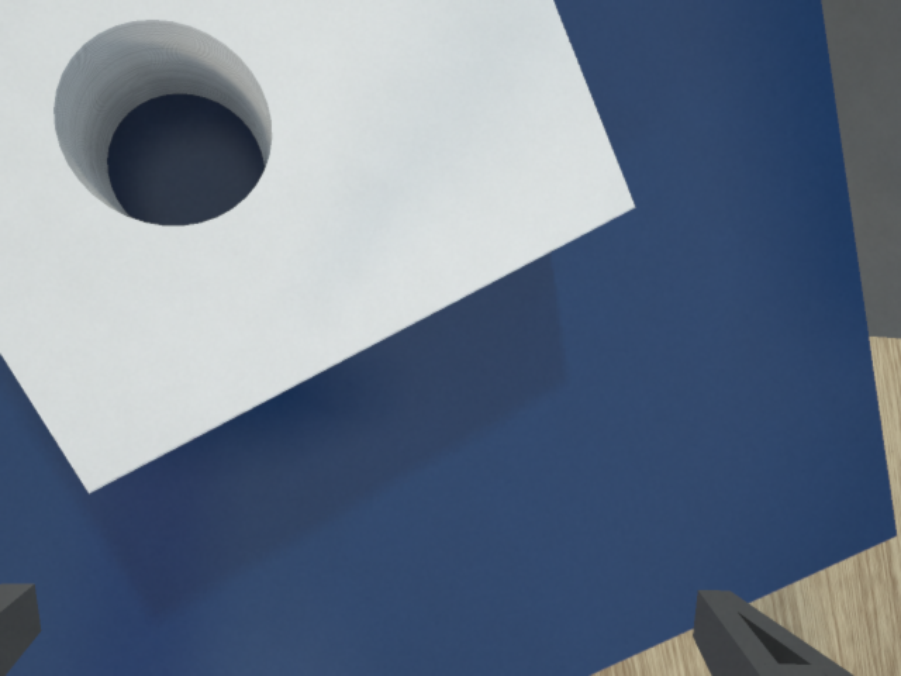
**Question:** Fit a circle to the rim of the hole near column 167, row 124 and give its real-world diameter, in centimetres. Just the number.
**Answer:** 4.1

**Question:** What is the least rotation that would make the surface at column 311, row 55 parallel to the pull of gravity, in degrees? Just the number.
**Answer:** 90

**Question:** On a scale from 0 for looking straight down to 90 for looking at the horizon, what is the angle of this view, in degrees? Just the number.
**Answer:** 18

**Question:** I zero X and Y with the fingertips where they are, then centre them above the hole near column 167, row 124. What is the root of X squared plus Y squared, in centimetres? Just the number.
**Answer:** 8.8

